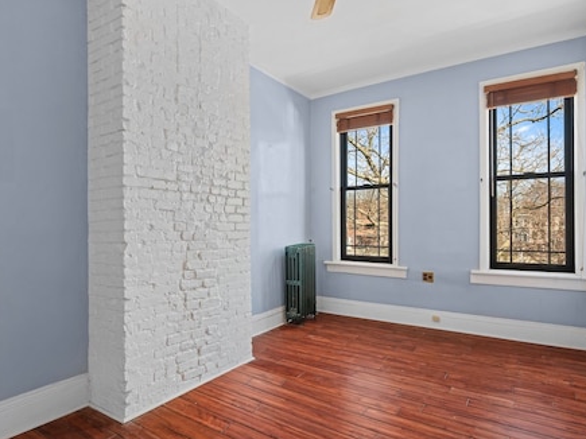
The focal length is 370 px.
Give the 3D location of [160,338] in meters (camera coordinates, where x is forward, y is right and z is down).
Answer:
(2.31, -0.86, 0.77)

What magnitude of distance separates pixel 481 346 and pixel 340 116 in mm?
2888

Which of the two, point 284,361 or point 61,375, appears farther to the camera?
point 284,361

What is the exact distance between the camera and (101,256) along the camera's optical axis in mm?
2185

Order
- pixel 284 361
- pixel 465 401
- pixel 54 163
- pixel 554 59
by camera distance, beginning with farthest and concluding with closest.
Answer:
1. pixel 554 59
2. pixel 284 361
3. pixel 465 401
4. pixel 54 163

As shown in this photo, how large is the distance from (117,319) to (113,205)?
0.68 metres

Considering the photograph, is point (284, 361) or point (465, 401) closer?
point (465, 401)

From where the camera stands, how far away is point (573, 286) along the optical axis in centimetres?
356

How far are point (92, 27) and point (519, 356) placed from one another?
161 inches

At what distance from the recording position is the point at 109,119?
2159 mm

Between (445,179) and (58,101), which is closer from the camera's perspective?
(58,101)

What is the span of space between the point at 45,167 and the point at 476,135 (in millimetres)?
3855

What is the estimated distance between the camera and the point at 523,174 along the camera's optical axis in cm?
391

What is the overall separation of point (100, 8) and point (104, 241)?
4.77 ft

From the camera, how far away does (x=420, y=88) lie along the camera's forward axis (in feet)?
14.0

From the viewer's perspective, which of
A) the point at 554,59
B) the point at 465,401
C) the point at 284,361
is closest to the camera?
the point at 465,401

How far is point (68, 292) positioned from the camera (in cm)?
215

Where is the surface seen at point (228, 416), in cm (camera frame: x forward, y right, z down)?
(218, -39, 117)

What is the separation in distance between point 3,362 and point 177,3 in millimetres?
2468

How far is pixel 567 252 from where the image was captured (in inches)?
147

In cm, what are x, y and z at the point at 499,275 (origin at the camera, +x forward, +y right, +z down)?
(384, 195, 54)

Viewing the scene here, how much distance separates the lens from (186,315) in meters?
2.51

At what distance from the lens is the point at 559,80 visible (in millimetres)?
3664
